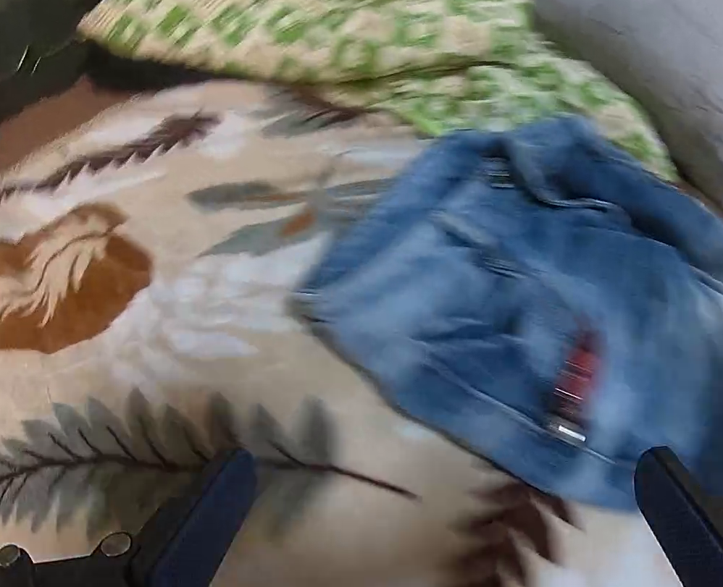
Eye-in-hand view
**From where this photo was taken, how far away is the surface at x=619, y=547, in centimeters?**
14.8 centimeters

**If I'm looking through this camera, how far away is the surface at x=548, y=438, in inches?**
6.6 inches

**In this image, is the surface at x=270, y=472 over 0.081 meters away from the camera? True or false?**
True

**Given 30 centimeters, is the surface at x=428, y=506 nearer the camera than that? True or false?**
True

